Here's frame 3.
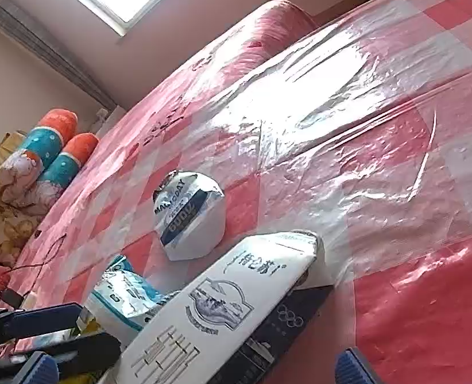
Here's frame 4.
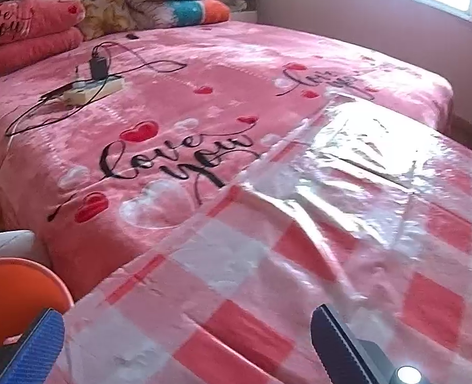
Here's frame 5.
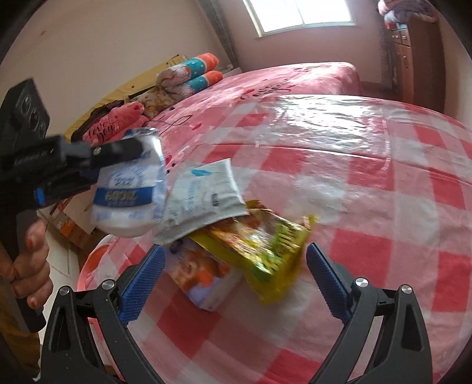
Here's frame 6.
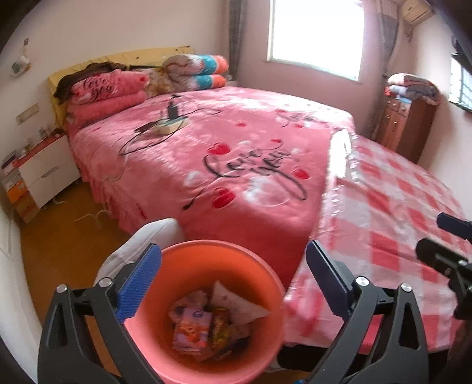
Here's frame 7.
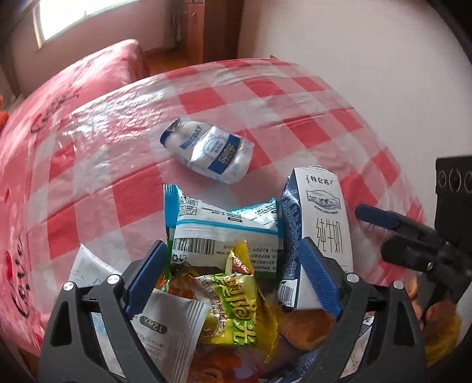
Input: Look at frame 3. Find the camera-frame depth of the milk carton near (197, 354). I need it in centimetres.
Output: Approximately 12.9 centimeters
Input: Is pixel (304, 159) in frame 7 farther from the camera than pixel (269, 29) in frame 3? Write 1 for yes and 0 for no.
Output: 0
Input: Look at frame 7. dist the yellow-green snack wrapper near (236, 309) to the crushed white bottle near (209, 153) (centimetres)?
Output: Approximately 13.4 centimeters
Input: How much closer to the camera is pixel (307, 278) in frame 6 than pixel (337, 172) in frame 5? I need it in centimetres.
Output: 2.5 centimeters
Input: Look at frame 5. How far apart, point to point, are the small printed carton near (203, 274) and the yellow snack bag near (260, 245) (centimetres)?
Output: Approximately 5.2 centimeters
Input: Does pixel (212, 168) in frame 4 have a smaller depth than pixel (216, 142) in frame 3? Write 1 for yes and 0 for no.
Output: 0
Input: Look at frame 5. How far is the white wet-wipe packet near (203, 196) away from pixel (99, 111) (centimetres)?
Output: Approximately 185.8 centimeters
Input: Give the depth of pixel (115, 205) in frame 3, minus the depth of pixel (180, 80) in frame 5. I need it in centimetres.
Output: -110.5 centimeters
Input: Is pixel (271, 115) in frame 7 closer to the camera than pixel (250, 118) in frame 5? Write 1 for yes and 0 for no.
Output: 1
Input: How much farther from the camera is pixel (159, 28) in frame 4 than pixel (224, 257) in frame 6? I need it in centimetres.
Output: 140.0 centimeters
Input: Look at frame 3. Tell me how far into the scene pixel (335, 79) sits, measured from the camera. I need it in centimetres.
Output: Approximately 26.6 centimeters
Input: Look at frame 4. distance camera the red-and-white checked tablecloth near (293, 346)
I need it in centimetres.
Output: Approximately 18.4 centimeters
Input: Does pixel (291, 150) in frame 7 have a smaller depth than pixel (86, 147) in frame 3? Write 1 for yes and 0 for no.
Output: 1
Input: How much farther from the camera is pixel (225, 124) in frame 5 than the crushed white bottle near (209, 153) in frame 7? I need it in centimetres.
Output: 21.6 centimeters
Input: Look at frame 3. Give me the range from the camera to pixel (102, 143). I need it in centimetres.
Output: Approximately 211.9 centimeters
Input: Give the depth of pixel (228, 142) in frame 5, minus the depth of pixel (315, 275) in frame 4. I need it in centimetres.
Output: 9.0 centimeters
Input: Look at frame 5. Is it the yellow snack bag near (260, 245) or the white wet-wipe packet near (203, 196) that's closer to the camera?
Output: The yellow snack bag
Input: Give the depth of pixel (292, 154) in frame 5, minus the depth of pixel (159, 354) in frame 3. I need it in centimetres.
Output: 9.2 centimeters
